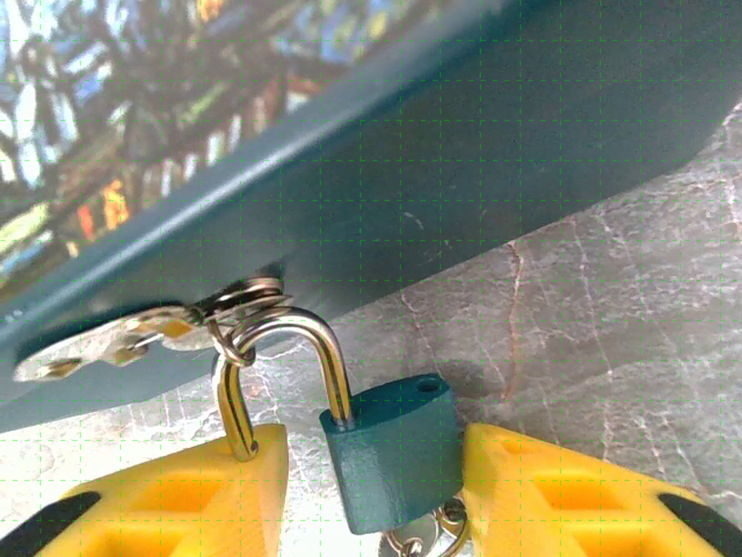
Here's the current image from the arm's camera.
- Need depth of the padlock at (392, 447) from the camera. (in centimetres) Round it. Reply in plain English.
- The padlock at (392, 447) sits 8 centimetres from the camera.
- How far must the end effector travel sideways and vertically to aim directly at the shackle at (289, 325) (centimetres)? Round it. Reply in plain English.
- In its own frame, the gripper should go toward the shackle at (289, 325) by 1 centimetre left and 3 centimetres up.
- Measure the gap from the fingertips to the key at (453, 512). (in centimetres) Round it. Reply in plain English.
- The separation between the fingertips and the key at (453, 512) measures 2 centimetres.
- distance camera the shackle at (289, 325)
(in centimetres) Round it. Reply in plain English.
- Judging by eye, the shackle at (289, 325) is 7 centimetres from the camera.
